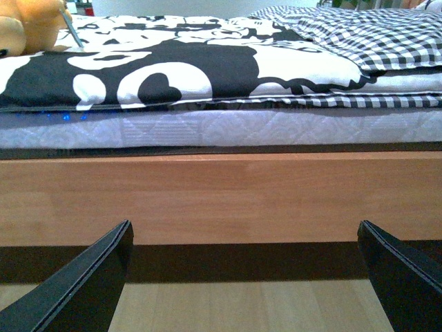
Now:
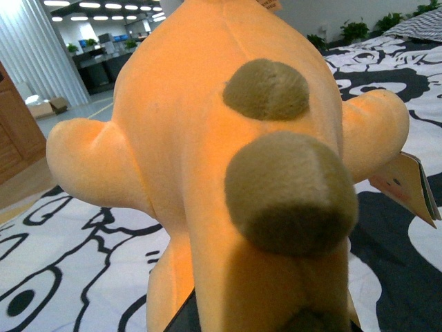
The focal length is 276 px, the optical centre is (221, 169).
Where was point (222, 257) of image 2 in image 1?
out of view
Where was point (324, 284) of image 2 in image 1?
on the gripper
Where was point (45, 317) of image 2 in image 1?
out of view
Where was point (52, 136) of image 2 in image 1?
out of view
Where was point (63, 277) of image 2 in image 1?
out of view
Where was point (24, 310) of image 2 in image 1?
out of view
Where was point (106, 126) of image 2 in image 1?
out of view
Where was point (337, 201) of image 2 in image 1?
moved
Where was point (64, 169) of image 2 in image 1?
out of view
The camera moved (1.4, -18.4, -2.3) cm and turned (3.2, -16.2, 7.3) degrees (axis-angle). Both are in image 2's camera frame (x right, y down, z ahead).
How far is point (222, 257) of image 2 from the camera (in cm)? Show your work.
Same point in image 1: out of view, so can't triangulate
Estimated depth ≈ 5.6 cm
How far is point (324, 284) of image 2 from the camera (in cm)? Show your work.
Same point in image 1: it moves with the camera, so can't triangulate
Estimated depth ≈ 5.3 cm
